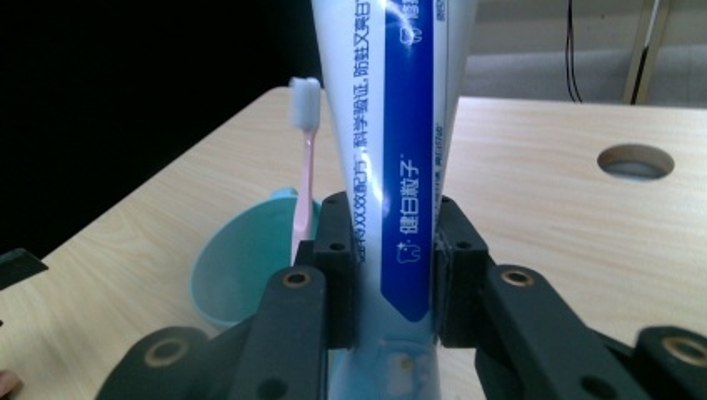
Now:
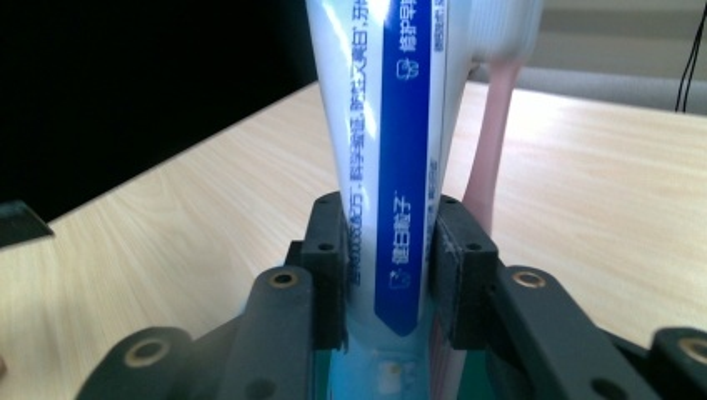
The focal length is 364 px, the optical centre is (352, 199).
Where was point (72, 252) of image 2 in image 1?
[54, 289]
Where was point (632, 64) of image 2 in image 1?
[528, 41]
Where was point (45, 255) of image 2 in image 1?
[30, 296]
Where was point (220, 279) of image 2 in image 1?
[184, 282]
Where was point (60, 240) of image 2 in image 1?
[40, 282]
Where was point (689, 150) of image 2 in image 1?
[509, 127]
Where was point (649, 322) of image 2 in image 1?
hidden
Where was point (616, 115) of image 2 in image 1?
[468, 106]
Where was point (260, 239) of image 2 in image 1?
hidden
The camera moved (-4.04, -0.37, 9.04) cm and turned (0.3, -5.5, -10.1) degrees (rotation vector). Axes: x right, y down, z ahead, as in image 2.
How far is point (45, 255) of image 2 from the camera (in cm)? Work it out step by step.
Match in image 1: (30, 296)
Lens distortion: small
Without the rotation = (30, 296) rotated by (-0.3, 5.5, 10.1) degrees = (76, 240)
Parallax in x = 76 − 45 = 31 px
Pixels from centre = 76 − 352 = -276 px
Depth = (focal length × move right − pixels from centre × move ahead) ÷ parallax = (364 × (-4.04) − (-276) × 9.04) ÷ 31 = (-1470.56 − (-2495.04)) ÷ 31 = 1024.48 ÷ 31 = 33.0 cm
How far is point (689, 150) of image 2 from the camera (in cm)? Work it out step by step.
Match in image 1: (509, 127)
Lens distortion: small
Without the rotation = (509, 127) rotated by (-0.3, 5.5, 10.1) degrees = (563, 159)
Parallax in x = 563 − 689 = -126 px
Pixels from centre = 563 − 352 = 211 px
Depth = (focal length × move right − pixels from centre × move ahead) ÷ parallax = (364 × (-4.04) − 211 × 9.04) ÷ (-126) = (-1470.56 − 1907.44) ÷ (-126) = -3378 ÷ (-126) = 26.8 cm
